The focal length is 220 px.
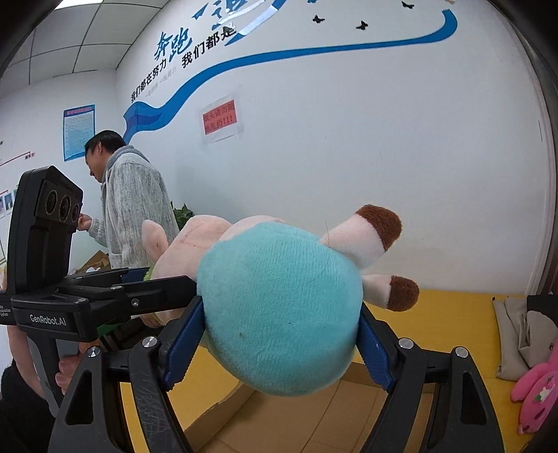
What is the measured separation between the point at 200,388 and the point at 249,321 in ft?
1.611

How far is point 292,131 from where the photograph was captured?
0.719 meters

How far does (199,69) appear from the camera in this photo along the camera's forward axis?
0.812m

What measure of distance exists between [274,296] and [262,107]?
863 millimetres

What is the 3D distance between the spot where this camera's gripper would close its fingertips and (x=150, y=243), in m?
0.111

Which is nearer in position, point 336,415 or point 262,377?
point 262,377

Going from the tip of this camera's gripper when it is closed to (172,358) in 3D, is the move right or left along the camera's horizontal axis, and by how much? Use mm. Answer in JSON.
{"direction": "left", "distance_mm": 37}

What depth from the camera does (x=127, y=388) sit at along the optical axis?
0.370 metres

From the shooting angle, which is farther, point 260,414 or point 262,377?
point 260,414

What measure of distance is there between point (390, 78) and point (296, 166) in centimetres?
47.9

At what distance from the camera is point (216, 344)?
0.297ft

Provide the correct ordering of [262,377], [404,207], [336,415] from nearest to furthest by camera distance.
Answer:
[262,377]
[336,415]
[404,207]

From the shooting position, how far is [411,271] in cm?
65.8

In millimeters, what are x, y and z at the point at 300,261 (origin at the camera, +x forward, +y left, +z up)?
(84, -9, -8)

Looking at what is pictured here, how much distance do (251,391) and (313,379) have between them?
0.405 meters

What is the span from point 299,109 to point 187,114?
679mm

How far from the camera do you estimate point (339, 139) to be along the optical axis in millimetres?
641

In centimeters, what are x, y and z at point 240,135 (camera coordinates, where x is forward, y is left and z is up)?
(84.1, 15.7, 45.6)

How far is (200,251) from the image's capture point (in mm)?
129

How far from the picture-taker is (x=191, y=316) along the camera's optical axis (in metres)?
0.084

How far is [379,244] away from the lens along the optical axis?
0.315 ft

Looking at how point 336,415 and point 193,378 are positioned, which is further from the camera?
point 193,378

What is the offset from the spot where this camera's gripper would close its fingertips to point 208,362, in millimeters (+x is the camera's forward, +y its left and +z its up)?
(359, 183, -293)

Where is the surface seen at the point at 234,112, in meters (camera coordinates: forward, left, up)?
(0.815, 0.188, 0.568)

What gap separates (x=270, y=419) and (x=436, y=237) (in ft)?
2.300

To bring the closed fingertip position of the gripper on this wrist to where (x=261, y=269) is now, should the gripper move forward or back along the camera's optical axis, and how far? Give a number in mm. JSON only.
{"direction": "back", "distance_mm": 44}

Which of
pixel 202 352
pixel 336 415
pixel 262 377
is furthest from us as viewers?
pixel 202 352
